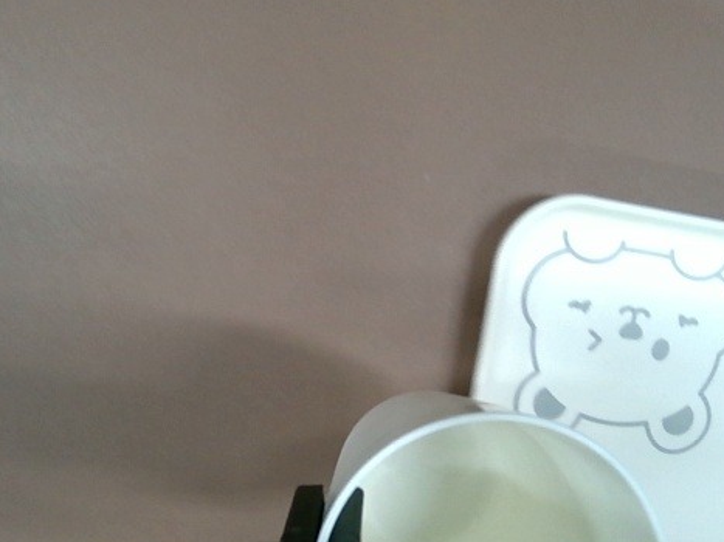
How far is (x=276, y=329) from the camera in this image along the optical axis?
0.790ft

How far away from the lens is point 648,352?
0.26 metres

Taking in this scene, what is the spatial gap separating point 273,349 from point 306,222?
0.05 metres

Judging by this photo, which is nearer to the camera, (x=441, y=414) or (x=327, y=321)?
(x=441, y=414)

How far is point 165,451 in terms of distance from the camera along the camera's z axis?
0.778 ft

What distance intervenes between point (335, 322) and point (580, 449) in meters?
0.11

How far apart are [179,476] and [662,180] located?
23.8 centimetres

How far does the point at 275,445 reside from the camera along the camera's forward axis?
0.24 m

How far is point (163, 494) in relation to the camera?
23.7cm

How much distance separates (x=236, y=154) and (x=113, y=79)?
0.05 meters

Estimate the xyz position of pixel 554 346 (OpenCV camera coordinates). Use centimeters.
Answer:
(8.2, 3.2, 25.3)

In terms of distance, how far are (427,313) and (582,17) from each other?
0.448 feet

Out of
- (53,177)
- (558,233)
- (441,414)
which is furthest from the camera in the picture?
(558,233)

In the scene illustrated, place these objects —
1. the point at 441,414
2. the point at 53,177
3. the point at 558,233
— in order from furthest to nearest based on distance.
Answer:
the point at 558,233 > the point at 53,177 > the point at 441,414

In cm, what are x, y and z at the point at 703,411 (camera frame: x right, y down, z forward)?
(15.4, 6.3, 26.5)

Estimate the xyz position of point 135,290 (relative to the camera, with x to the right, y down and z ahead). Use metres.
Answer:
(-0.088, 0.008, 0.234)

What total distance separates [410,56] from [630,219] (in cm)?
11.3

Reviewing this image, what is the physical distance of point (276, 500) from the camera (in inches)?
9.57

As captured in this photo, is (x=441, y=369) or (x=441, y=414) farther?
(x=441, y=369)

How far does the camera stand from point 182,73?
23.3cm

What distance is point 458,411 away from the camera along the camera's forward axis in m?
0.16

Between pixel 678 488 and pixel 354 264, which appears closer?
pixel 354 264

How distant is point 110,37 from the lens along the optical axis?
230mm
